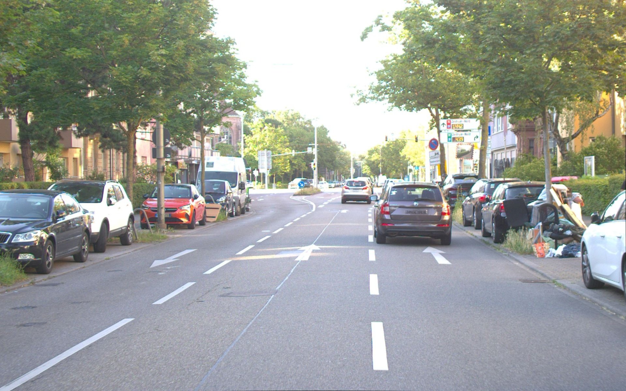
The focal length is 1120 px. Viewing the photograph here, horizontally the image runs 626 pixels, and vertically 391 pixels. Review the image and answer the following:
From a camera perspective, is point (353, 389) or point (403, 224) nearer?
point (353, 389)

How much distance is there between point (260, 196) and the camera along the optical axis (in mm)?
59904

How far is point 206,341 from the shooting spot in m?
10.6

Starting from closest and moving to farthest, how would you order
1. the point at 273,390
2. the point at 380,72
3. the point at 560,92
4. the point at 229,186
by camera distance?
the point at 273,390 → the point at 560,92 → the point at 229,186 → the point at 380,72

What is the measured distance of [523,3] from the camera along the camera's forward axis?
24.2 metres

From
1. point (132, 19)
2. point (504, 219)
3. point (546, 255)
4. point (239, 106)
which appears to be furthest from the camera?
point (239, 106)

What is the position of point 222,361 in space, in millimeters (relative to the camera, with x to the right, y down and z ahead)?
(-737, 1402, 9287)

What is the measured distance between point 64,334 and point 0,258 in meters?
7.21

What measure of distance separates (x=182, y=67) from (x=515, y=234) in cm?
910

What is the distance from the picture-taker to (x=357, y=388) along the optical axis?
324 inches

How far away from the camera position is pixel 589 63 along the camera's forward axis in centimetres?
2437

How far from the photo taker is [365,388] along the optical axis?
825cm

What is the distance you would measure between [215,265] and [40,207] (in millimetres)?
4024

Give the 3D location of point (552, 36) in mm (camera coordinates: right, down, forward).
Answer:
(4993, -3192, 23121)

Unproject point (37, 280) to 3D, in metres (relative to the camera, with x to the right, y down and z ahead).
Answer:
(-4.49, 1.45, 18.34)

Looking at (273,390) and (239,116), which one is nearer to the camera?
(273,390)

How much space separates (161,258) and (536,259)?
7582 millimetres

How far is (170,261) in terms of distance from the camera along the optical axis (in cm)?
2192

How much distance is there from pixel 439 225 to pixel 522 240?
72.6 inches

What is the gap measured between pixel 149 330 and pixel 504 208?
16.3 meters

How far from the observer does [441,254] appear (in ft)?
75.0

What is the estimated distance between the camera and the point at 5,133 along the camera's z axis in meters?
52.6

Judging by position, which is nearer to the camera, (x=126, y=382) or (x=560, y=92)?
(x=126, y=382)
